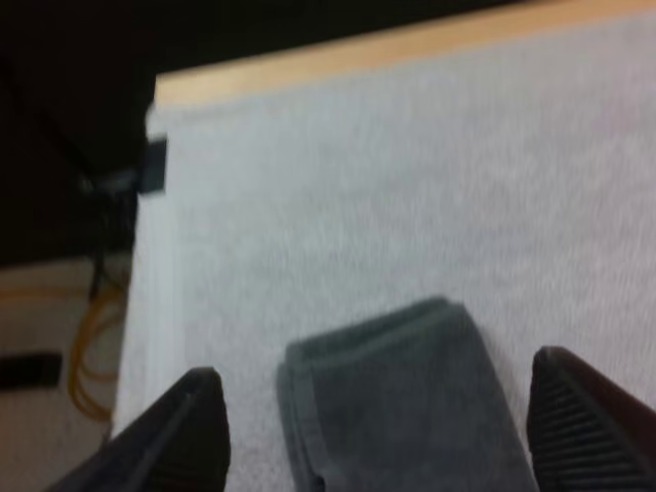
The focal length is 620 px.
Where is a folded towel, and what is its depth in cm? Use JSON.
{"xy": [400, 401], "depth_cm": 43.9}
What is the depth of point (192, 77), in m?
0.686
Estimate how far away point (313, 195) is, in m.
0.573
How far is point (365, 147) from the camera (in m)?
0.592
